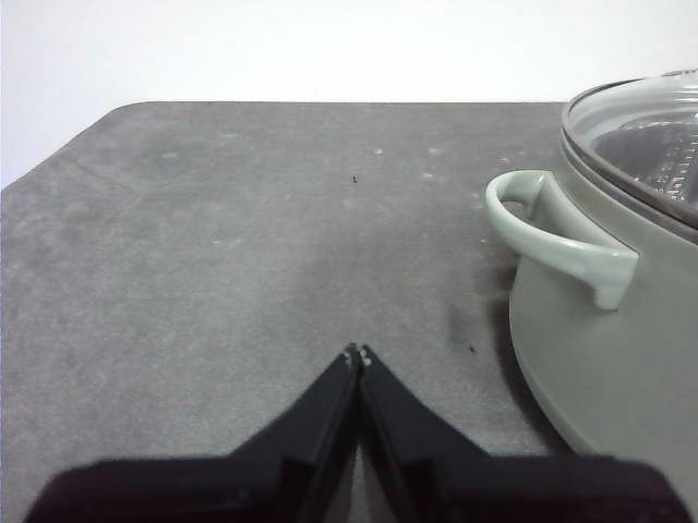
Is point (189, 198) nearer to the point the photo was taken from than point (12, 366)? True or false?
false
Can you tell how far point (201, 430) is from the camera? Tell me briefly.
Point (201, 430) is at a depth of 25.7 centimetres.
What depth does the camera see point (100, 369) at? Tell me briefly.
The camera sees point (100, 369) at a depth of 29.1 centimetres.
